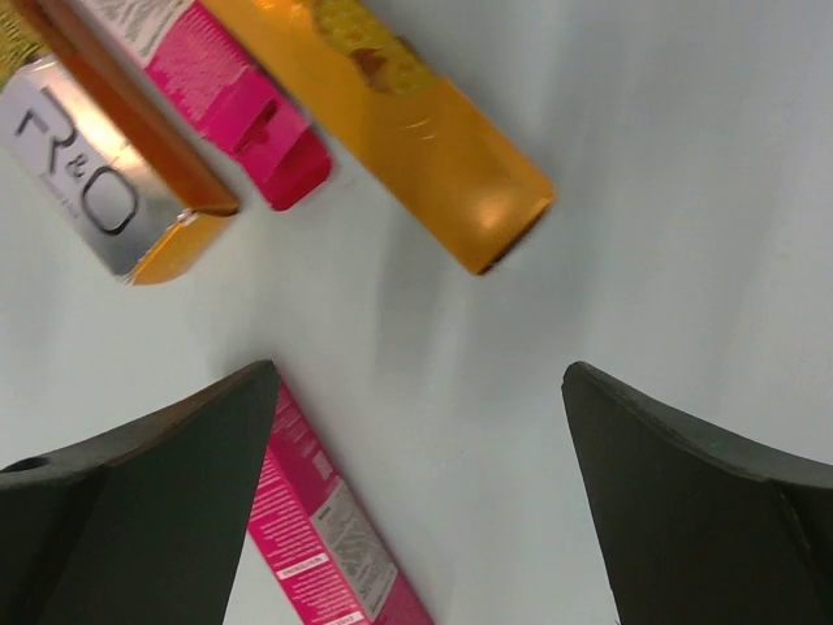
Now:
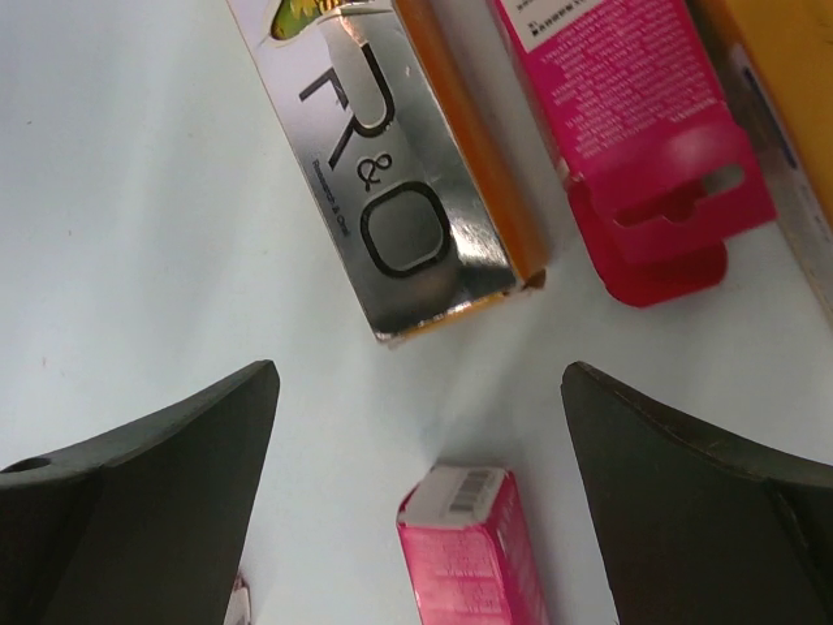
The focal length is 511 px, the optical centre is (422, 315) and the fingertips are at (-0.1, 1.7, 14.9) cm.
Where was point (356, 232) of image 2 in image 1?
[82, 213]
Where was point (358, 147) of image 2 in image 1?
[63, 155]
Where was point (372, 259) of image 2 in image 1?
[97, 228]
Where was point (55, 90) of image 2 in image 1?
out of view
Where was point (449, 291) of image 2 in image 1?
[149, 231]
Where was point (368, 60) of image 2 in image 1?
[49, 97]
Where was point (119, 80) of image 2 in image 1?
out of view
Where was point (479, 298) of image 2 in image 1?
[168, 230]
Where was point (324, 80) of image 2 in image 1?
[28, 118]
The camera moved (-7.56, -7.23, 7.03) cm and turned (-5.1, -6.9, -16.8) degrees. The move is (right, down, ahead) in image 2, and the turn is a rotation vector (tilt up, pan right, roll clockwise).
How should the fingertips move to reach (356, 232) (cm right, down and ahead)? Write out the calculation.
In image 1: (82, 213)
Lens distortion: small
Without the rotation = (82, 213) rotated by (5.1, 6.9, 16.8) degrees = (203, 91)
Disparity in x = 203 - 356 = -153 px
Pixels from centre = 203 - 422 = -219 px
Depth = (focal length * move right - pixels from centre * move ahead) / disparity = (511 * (-7.56) - (-219) * 7.03) / (-153) = (-3863.16 - (-1539.57)) / (-153) = -2323.59 / (-153) = 15.2 cm
Right of the camera = (x - centre x) * depth / focal length = (356 - 422) * 15.2 / 511 = -2.0 cm
Down from the camera = (y - centre y) * depth / focal length = (232 - 315) * 15.2 / 511 = -2.5 cm
Offset = (right, down, depth) - fingertips = (-2.0, -2.5, 15.2) - (-0.1, 1.7, 14.9) = (-1.9, -4.2, 0.3) cm
Between the fingers? no
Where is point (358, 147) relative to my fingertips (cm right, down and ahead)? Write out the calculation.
In image 1: (63, 155)
Lens distortion: small
Without the rotation = (63, 155) rotated by (5.1, 6.9, 16.8) degrees = (200, 30)
Disparity in x = 200 - 358 = -158 px
Pixels from centre = 200 - 422 = -222 px
Depth = (focal length * move right - pixels from centre * move ahead) / disparity = (511 * (-7.56) - (-222) * 7.03) / (-158) = (-3863.16 - (-1560.66)) / (-158) = -2302.5 / (-158) = 14.6 cm
Right of the camera = (x - centre x) * depth / focal length = (358 - 422) * 14.6 / 511 = -1.8 cm
Down from the camera = (y - centre y) * depth / focal length = (147 - 315) * 14.6 / 511 = -4.8 cm
Offset = (right, down, depth) - fingertips = (-1.8, -4.8, 14.6) - (-0.1, 1.7, 14.9) = (-1.7, -6.5, -0.3) cm
Between the fingers? no
